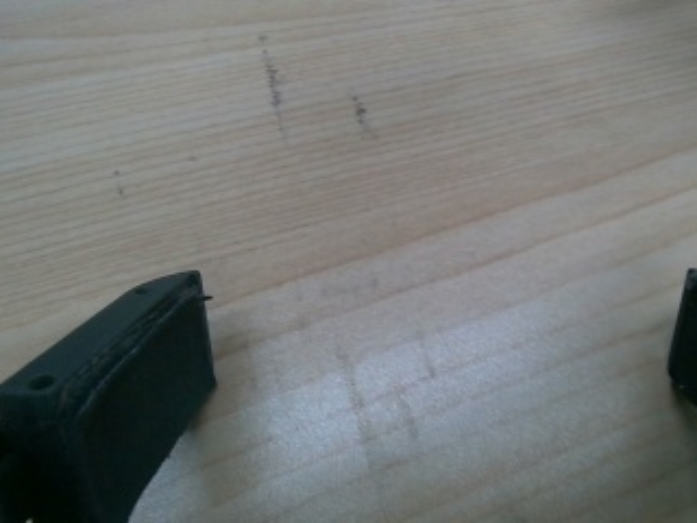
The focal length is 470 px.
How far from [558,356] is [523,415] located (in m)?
0.014

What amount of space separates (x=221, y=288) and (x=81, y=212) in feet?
0.137

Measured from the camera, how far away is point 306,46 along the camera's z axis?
0.453 ft

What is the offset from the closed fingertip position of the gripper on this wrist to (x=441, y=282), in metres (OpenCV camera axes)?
(0.000, -0.003, -0.011)

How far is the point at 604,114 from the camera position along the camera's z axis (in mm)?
118

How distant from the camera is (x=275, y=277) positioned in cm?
10.6

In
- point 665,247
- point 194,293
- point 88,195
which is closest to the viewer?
point 194,293

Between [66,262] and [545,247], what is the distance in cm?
10.8

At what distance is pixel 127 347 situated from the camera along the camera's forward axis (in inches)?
2.57

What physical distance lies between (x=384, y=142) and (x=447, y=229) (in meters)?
0.029

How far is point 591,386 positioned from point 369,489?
0.154 ft

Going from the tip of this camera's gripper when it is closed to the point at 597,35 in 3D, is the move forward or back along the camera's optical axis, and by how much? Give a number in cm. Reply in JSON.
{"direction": "forward", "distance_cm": 1.9}

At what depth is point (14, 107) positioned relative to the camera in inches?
5.34

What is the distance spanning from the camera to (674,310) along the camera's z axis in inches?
3.69

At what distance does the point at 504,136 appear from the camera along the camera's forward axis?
118 millimetres

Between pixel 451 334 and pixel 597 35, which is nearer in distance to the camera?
pixel 451 334

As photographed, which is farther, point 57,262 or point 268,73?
point 268,73

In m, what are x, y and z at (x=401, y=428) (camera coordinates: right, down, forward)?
(0.010, 0.032, 0.089)

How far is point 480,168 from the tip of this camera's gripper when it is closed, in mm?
33

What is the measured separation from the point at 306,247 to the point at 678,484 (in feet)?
0.284

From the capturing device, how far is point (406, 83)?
0.128 meters

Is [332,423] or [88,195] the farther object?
[88,195]

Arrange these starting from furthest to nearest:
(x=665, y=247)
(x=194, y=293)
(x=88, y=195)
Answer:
(x=88, y=195) > (x=665, y=247) > (x=194, y=293)

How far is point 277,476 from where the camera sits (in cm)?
8.8

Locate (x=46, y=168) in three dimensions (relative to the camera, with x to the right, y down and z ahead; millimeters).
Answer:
(-75, -23, 125)

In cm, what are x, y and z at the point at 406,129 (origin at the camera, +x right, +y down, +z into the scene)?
(1.5, -3.4, 12.1)

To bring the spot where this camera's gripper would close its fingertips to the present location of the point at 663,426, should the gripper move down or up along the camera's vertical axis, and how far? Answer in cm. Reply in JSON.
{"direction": "down", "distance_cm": 2.4}
